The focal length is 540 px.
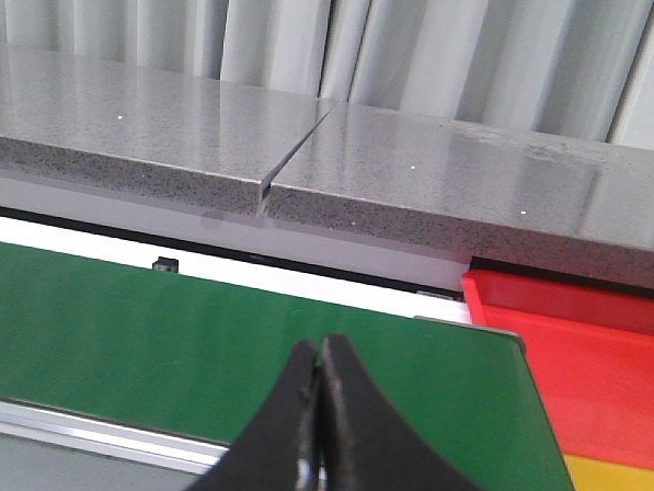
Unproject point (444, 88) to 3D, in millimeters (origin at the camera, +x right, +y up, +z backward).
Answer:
(244, 328, -1129)

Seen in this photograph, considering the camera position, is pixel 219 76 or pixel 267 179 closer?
pixel 267 179

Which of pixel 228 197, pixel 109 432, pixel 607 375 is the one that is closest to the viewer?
pixel 109 432

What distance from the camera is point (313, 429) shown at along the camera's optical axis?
81 millimetres

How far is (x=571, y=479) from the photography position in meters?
0.275

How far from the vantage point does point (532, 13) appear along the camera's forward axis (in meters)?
1.041

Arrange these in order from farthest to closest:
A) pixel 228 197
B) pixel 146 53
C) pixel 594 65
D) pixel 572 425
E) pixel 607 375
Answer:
pixel 146 53 → pixel 594 65 → pixel 228 197 → pixel 607 375 → pixel 572 425

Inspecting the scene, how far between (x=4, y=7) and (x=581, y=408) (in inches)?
50.15

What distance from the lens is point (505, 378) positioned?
0.341m

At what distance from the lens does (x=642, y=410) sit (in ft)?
1.449

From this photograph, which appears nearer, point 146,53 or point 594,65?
point 594,65

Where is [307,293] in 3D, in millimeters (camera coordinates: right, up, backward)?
(-20, -48, -541)

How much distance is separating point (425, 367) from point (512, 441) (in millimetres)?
65

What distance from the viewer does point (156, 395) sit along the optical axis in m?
0.281

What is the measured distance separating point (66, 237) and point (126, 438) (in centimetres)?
38.2

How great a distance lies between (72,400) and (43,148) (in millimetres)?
379

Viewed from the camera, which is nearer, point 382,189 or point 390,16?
point 382,189

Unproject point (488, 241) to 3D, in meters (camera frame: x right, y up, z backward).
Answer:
(0.157, 0.004, -0.530)

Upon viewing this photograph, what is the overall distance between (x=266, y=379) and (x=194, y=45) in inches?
39.16

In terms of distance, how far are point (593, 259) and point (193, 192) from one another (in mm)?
397

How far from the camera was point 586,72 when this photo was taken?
1.068 meters

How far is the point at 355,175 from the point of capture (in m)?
0.606

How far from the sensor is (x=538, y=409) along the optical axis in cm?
32.0
